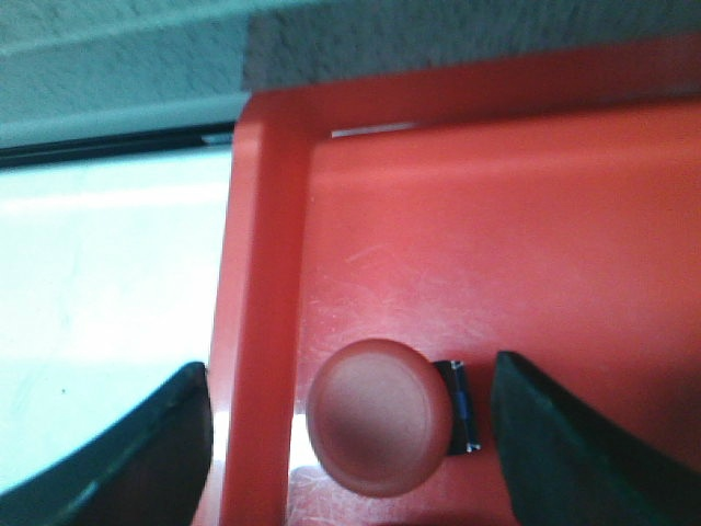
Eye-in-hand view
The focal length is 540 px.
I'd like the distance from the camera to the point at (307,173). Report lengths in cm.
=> 24.4 cm
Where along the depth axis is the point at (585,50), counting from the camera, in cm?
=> 17.3 cm
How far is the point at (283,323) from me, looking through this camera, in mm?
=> 223 mm
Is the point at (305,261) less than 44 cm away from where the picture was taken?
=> Yep
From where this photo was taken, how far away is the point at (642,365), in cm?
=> 18.7 cm
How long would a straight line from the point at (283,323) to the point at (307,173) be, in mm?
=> 69 mm
